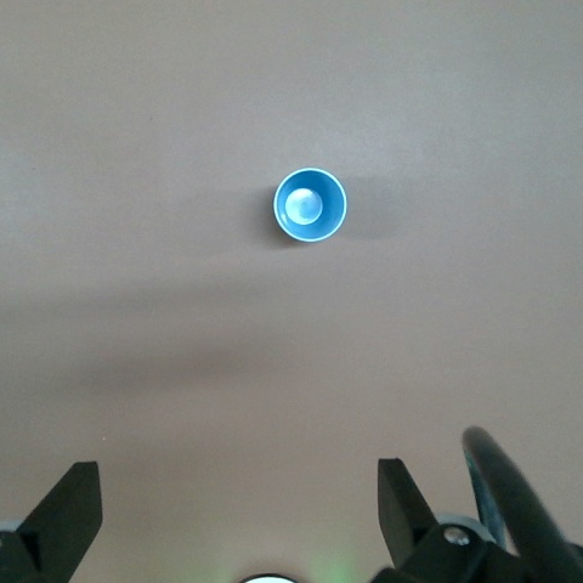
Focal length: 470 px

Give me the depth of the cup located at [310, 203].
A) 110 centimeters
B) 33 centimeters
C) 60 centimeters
C)
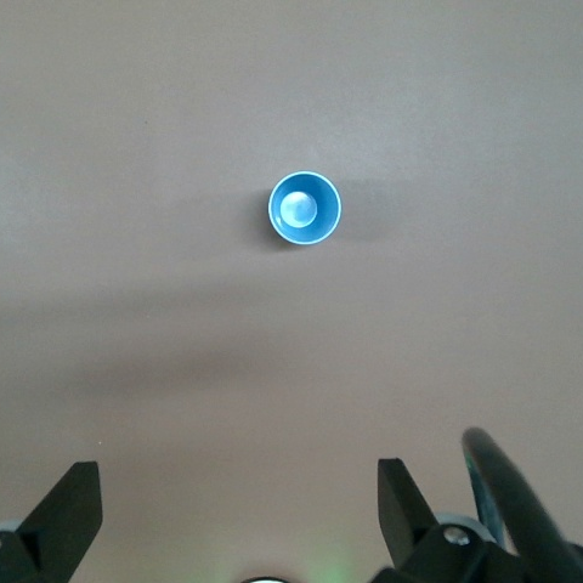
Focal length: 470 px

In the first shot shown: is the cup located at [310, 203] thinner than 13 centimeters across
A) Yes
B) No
A)
